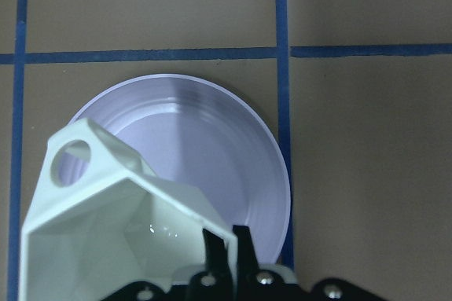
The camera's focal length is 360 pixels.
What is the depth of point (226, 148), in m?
0.31
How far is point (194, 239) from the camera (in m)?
0.20
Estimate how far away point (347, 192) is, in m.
0.30
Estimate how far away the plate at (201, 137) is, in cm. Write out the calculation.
Physical span ~ 16.6 cm
Edge pixels: (120, 83), (289, 209)
Span in pixels = sqrt((289 - 120)**2 + (209 - 83)**2) = 211 px
Distance from the camera = focal length * physical span / span in pixels = 360 * 16.6 / 211 = 28.3 cm
